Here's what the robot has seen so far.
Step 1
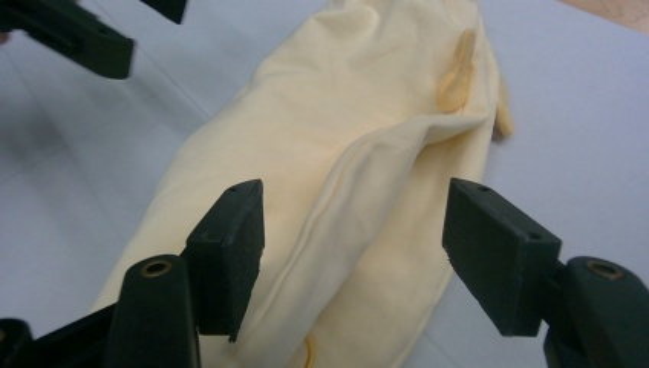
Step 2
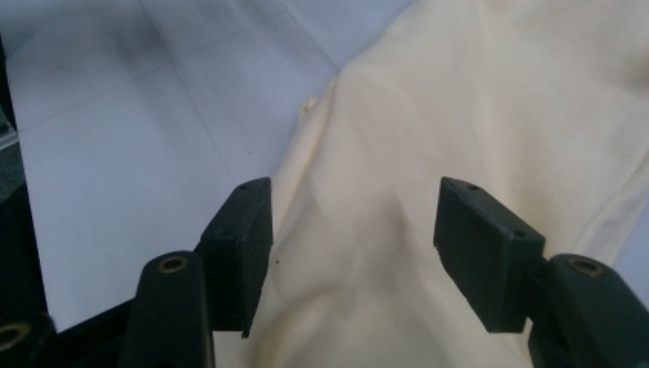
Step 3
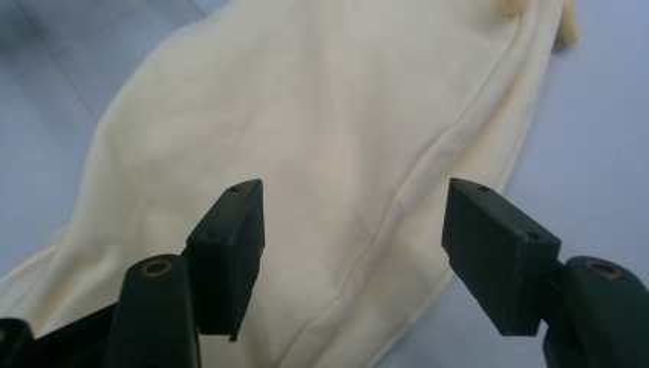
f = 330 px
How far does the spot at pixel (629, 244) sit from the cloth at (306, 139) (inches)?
5.8

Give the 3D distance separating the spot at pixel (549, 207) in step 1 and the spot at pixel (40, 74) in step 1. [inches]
16.1

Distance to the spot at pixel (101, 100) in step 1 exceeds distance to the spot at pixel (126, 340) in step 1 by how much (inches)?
8.7

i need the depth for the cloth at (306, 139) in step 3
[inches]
6.3

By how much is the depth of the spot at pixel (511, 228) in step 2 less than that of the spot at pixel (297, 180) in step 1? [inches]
4.7

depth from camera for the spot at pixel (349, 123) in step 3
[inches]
6.4

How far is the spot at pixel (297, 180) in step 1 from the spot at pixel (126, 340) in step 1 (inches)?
5.6

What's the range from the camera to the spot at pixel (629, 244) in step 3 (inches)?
5.5

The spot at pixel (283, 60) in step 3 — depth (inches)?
7.0

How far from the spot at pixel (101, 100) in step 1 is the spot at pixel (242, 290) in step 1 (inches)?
10.6

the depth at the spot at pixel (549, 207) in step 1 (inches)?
7.7

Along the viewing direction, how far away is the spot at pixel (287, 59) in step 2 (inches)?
9.1

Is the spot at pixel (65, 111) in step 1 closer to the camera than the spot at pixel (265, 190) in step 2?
No

